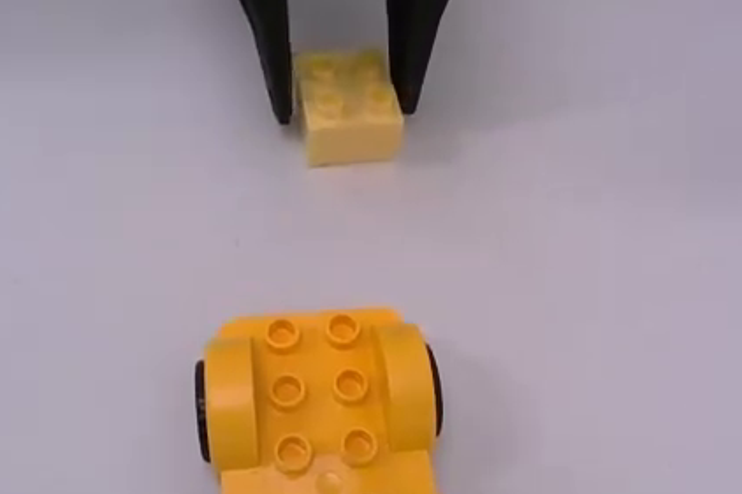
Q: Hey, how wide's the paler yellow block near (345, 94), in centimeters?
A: The width across the paler yellow block near (345, 94) works out to 3.3 cm.
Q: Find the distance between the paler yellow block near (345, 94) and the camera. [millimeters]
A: The paler yellow block near (345, 94) is at a depth of 230 mm.
